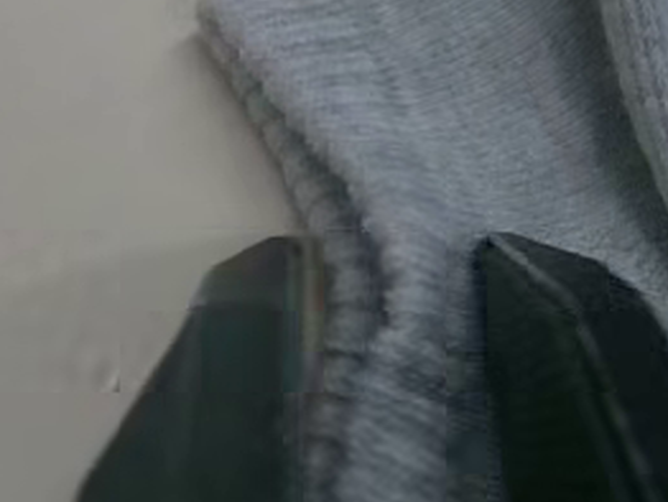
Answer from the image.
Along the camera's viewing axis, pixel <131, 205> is 10 centimeters out.
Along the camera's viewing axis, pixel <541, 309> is 8 centimeters out.
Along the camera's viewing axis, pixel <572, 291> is 8 centimeters out.
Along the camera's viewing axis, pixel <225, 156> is 10 centimeters out.
